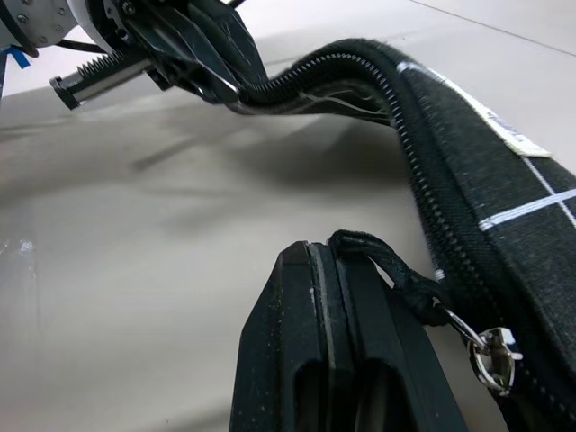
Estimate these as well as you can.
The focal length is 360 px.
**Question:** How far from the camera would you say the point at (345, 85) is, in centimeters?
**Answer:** Around 12.2 cm.

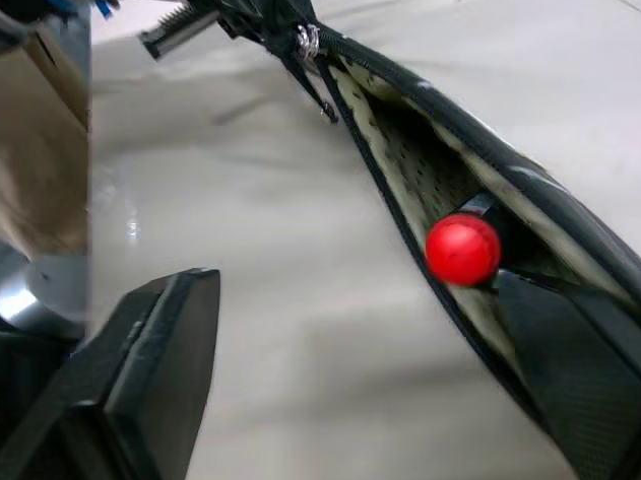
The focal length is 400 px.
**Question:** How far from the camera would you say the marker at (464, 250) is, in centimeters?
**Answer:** Around 13.6 cm.

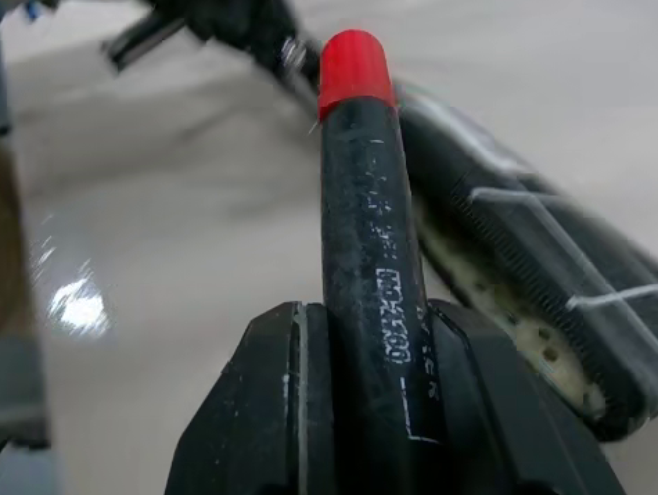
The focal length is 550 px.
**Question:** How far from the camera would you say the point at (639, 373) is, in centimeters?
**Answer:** Around 15.2 cm.

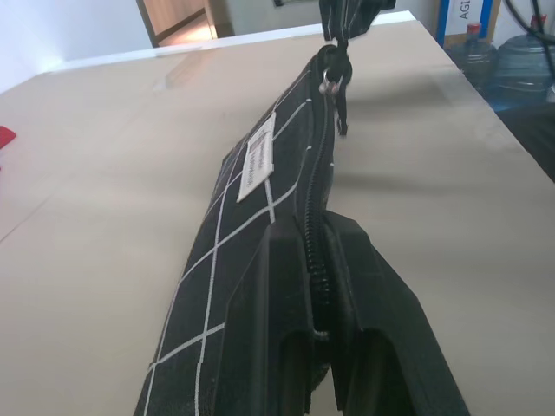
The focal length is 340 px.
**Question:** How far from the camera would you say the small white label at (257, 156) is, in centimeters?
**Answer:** Around 18.1 cm.

